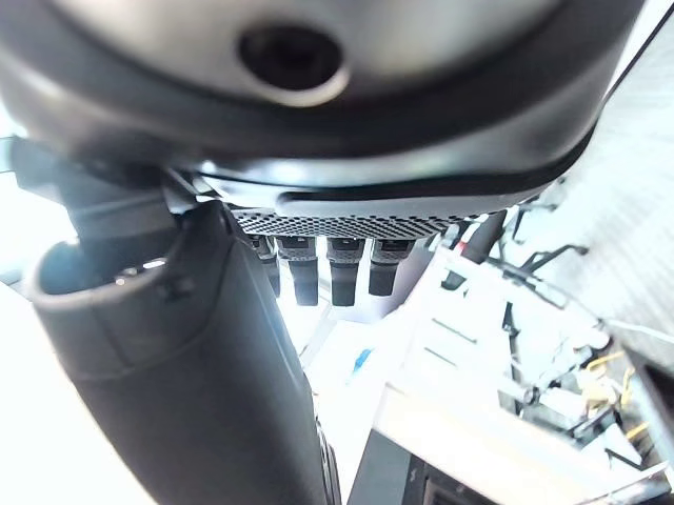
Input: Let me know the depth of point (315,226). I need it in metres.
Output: 0.095
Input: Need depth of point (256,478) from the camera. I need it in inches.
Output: 2.6
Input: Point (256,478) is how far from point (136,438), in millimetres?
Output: 26
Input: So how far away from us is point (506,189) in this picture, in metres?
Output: 0.061
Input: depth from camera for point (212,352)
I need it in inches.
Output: 2.3
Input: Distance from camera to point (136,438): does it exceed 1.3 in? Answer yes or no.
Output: yes
